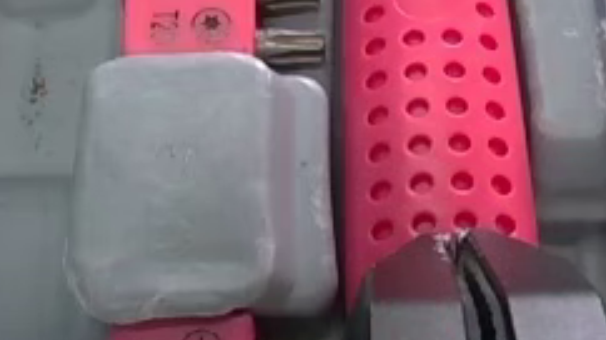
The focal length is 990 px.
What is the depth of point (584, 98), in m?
0.124
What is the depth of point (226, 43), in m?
0.120
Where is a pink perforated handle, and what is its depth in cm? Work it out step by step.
Location: (416, 3)
Endpoints: (342, 25), (509, 11)
Apparent size = sqrt((509 - 342)^2 + (25 - 11)^2) = 168 px
Physical size: about 2.1 cm
Depth = focal length * physical size / apparent size = 990 * 2.1 / 168 = 12.4 cm
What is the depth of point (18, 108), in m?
0.127
